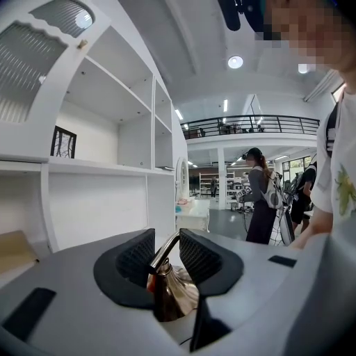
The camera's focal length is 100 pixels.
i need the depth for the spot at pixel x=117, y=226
54.0 centimetres.
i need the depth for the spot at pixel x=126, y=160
53.9 centimetres.
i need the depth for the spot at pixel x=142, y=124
50.4 centimetres.
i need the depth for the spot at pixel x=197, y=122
503.3 centimetres.
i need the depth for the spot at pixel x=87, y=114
35.8 centimetres.
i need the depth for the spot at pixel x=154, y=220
83.3 centimetres.
